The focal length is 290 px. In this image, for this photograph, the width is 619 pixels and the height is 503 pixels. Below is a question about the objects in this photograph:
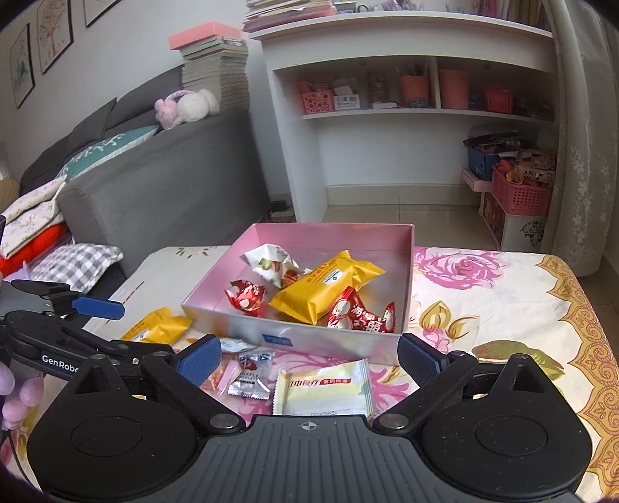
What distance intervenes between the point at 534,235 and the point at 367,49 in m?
0.786

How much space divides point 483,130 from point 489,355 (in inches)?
41.31

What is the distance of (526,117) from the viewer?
0.695 m

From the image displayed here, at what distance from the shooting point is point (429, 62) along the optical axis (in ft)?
2.428

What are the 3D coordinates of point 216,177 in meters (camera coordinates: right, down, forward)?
(-0.310, -0.299, 0.891)

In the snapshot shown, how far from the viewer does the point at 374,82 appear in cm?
88.8

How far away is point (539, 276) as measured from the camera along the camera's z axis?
1.024 feet

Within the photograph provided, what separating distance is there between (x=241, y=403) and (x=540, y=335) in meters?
0.325

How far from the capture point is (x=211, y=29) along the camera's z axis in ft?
2.221

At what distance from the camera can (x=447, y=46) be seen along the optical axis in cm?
50.6

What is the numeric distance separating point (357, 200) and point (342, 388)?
1.132 m

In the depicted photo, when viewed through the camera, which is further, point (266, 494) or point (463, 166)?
point (463, 166)

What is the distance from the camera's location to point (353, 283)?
1.080 ft

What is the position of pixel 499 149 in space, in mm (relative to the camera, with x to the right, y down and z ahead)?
(661, -411, 787)

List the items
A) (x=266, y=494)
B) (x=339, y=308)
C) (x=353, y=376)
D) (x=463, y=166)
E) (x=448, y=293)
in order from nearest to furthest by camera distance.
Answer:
(x=266, y=494) → (x=353, y=376) → (x=339, y=308) → (x=448, y=293) → (x=463, y=166)

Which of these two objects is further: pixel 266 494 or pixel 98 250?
pixel 98 250

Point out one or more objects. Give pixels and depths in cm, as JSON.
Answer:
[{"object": "sofa cushions", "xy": [101, 151], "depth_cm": 63.4}, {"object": "small silver wrapper", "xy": [252, 377], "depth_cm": 25.6}, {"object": "flowered tablecloth", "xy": [503, 293], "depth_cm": 30.4}, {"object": "pale yellow packet", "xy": [323, 391], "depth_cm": 23.7}, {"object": "white crumpled packet", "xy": [270, 265], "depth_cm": 36.3}, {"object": "large yellow packet", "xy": [325, 288], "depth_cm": 31.1}]

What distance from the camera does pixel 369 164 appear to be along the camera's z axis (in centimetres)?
117.3
